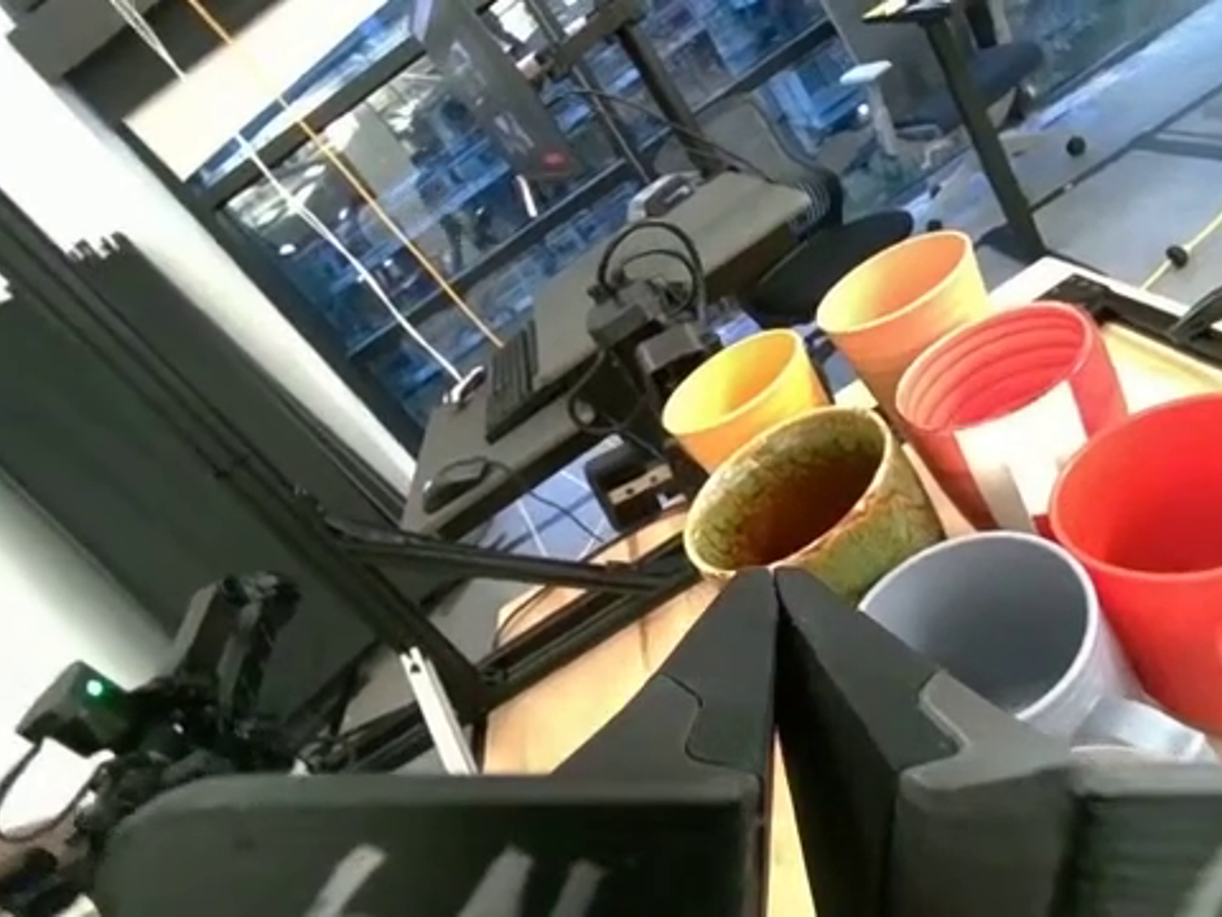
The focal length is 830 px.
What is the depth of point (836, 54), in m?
3.421
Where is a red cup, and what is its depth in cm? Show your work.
Pixel: (994, 436)
Edges: (942, 484), (1097, 329)
Apparent size = √((1097 − 942)² + (484 − 329)²) = 219 px
True size ≈ 8.7 cm
Depth = focal length × true size / apparent size = 830 × 8.7 / 219 = 33.0 cm
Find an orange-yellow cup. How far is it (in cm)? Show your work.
Pixel: (915, 309)
Edges: (849, 357), (976, 263)
Apparent size = √((976 − 849)² + (357 − 263)²) = 158 px
True size ≈ 7.5 cm
Depth = focal length × true size / apparent size = 830 × 7.5 / 158 = 39.4 cm
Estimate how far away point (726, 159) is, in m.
1.586
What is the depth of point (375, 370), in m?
3.799
